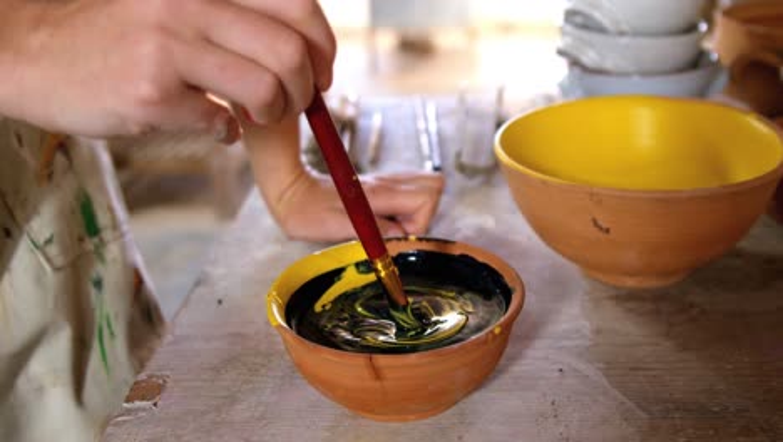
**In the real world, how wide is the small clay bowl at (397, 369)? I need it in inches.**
4.3 in

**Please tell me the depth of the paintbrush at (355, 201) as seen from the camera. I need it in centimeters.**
62.5 cm

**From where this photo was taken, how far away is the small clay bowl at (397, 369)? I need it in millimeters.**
553 mm

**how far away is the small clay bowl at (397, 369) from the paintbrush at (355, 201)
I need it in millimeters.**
110 mm

